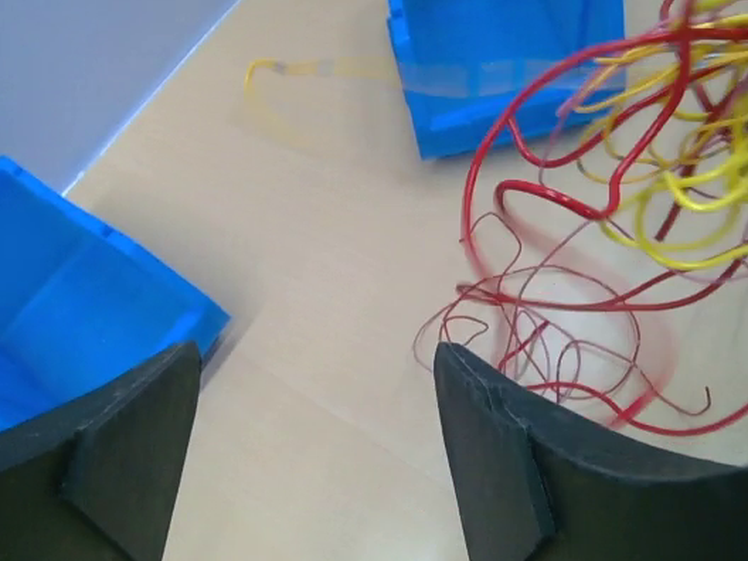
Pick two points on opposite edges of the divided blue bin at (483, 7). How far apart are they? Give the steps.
Real span ≈ 15.3 cm
Edges: (394, 52), (622, 15)
Span in the image = √((622 − 394)² + (52 − 15)²) = 231 px
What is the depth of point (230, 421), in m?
0.41
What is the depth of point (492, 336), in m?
0.39
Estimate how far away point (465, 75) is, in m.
0.50
